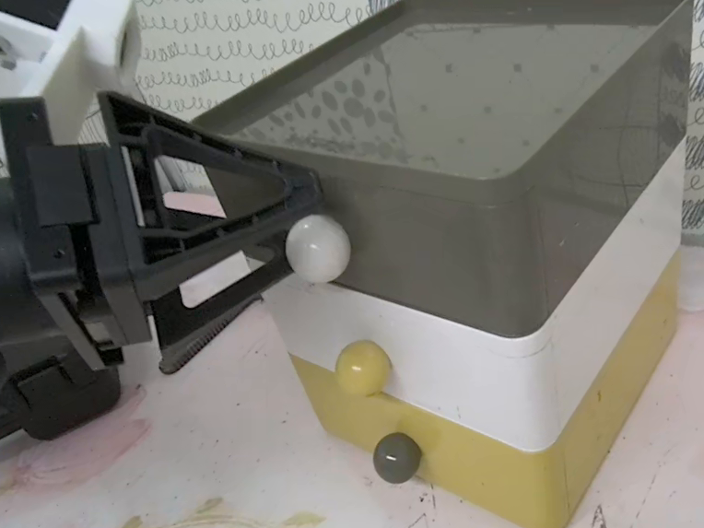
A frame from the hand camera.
What's the depth to the yellowish knob near [363, 366]? Answer in m. Round it.

Relative to the camera, the yellowish knob near [363, 366] sits at a depth of 0.33 m.

Is the spot at pixel [381, 165] or the spot at pixel [280, 193] the nearer one?

From the camera's viewpoint, the closer of the spot at pixel [381, 165] and the spot at pixel [280, 193] is the spot at pixel [381, 165].

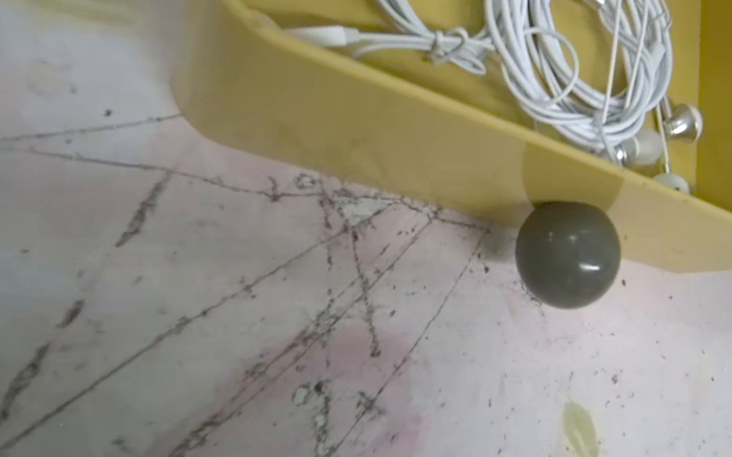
What's the depth to the white earphones near [550, 8]? Answer in m. Round it.

Relative to the camera, the white earphones near [550, 8] sits at a depth of 0.18 m.

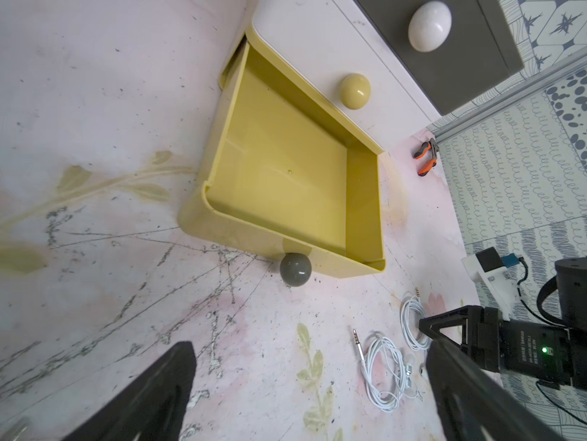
What's the depth to the pulled-out yellow drawer near [226, 232]? Answer in m. Round it.

Relative to the camera, the pulled-out yellow drawer near [226, 232] sits at a depth of 0.19 m.

